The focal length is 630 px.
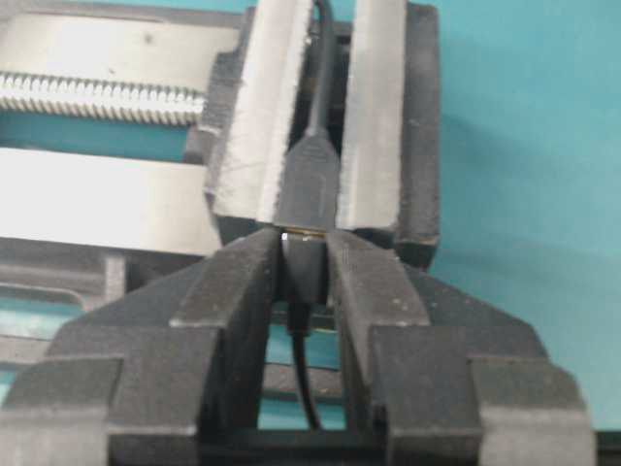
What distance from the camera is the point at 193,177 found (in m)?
0.225

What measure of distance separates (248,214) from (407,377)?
0.367ft

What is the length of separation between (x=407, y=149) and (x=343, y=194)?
0.110 ft

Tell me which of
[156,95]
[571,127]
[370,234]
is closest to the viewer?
[370,234]

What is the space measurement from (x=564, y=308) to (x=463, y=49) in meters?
0.150

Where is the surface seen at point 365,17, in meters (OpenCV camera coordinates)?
(0.021, -0.080, 0.225)

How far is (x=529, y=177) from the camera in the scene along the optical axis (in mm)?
274

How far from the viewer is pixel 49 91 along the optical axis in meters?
0.230

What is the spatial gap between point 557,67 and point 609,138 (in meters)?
0.050

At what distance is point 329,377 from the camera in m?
0.210

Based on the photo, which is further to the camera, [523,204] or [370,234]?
[523,204]

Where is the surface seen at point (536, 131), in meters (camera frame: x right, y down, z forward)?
(0.106, -0.050, 0.290)

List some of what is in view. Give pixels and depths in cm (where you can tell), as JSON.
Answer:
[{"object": "USB cable", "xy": [303, 267]}, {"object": "fixed female connector", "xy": [309, 189], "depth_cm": 18.7}, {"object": "dark grey vise", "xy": [374, 116], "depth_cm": 20.3}]

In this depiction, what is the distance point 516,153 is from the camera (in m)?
0.282

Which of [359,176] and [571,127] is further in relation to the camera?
[571,127]

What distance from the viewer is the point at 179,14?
275 mm

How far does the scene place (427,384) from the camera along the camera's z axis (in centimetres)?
7.6

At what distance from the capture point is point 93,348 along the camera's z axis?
0.082 meters
